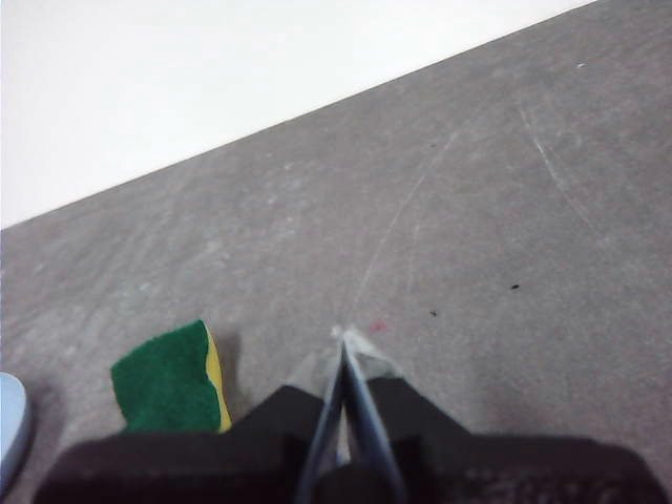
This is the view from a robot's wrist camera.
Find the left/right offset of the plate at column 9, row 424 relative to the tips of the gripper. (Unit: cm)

Left: 24.1 cm.

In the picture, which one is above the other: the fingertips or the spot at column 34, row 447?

The fingertips.

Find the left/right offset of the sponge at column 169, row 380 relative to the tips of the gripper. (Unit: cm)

Left: 10.6 cm.

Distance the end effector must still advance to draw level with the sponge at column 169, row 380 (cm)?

12.5 cm.

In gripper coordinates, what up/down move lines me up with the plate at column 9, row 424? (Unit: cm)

Down: 16.8 cm.

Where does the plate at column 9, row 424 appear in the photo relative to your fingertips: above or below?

Below.

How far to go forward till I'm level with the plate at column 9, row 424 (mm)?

157 mm.

